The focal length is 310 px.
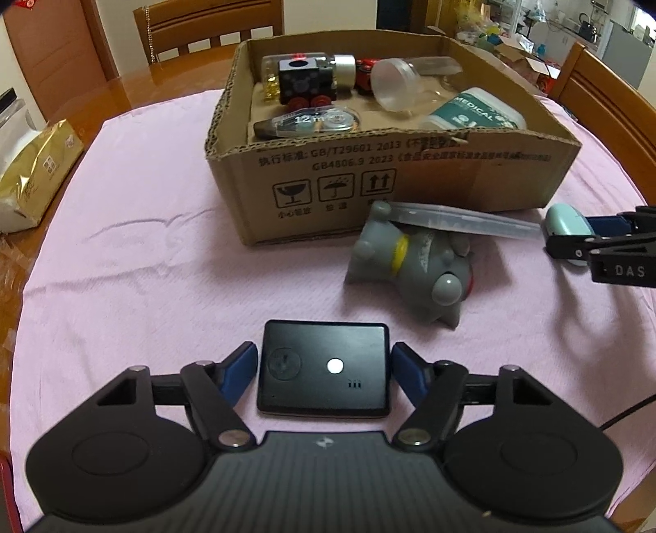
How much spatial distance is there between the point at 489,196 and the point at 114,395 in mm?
229

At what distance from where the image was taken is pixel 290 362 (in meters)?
0.14

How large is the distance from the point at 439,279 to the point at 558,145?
5.23 inches

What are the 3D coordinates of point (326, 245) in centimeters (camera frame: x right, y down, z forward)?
(0.2, -1.9, 19.4)

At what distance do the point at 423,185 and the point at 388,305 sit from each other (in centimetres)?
7.4

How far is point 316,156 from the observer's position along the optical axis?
5.51 inches

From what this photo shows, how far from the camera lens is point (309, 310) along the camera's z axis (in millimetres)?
172

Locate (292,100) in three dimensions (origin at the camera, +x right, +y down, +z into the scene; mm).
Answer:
(-29, -157, 241)

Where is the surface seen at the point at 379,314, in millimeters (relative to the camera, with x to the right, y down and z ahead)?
(32, 22, 171)

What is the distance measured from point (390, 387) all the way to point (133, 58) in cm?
234.5

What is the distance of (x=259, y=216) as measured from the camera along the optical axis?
0.17 metres

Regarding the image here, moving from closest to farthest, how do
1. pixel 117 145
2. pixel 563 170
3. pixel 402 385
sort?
pixel 402 385 < pixel 563 170 < pixel 117 145

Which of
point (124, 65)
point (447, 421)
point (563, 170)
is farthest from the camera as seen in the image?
point (124, 65)

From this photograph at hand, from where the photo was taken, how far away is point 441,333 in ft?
0.54

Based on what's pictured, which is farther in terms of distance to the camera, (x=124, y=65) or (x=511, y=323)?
(x=124, y=65)

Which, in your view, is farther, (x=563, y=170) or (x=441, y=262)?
(x=563, y=170)

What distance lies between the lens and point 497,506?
0.115 feet

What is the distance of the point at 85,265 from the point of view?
18.9 centimetres

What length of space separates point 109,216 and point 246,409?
0.20 metres

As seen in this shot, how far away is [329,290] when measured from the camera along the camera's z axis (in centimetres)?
17.9

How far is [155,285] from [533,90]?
62.0 cm

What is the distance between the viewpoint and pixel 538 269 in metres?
0.18

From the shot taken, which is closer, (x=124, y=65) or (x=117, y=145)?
(x=117, y=145)
